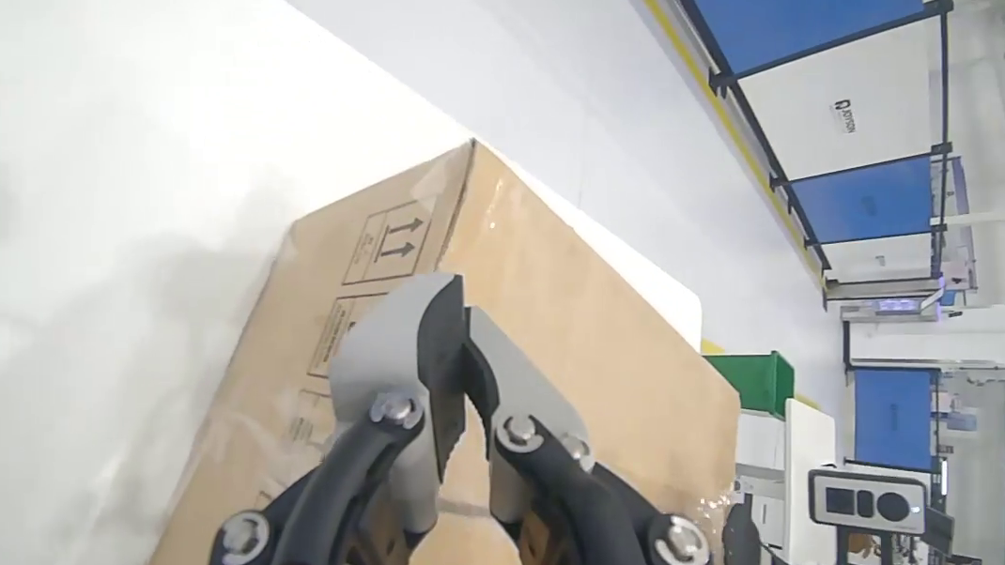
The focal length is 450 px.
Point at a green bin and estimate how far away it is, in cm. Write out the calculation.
Position in the image: (765, 382)
Edges: (749, 355), (753, 409)
Apparent span = √((753 − 749)² + (409 − 355)²) = 54 px
Actual span ≈ 21.2 cm
Depth = focal length × actual span ÷ apparent span = 450 × 21.2 ÷ 54 = 176.7 cm
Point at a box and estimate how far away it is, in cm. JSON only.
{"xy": [351, 258], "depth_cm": 19.2}
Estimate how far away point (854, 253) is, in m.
4.111
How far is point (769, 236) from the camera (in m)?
3.364
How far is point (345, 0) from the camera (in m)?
1.025
